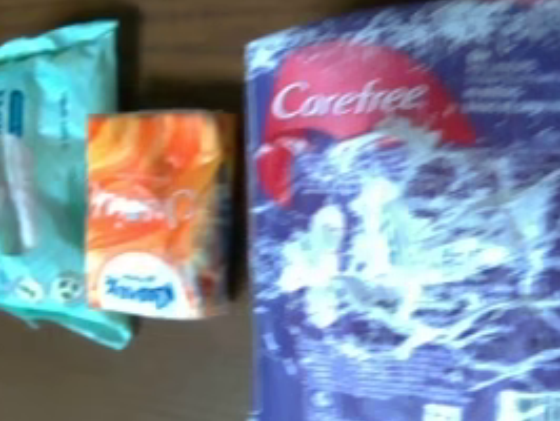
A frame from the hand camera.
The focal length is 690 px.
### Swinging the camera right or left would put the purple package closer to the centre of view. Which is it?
right

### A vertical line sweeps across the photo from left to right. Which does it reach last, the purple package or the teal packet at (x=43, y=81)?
the purple package

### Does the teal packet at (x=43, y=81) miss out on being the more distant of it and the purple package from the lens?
no

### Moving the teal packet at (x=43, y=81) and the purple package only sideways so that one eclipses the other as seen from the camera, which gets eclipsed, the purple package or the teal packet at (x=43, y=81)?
the teal packet

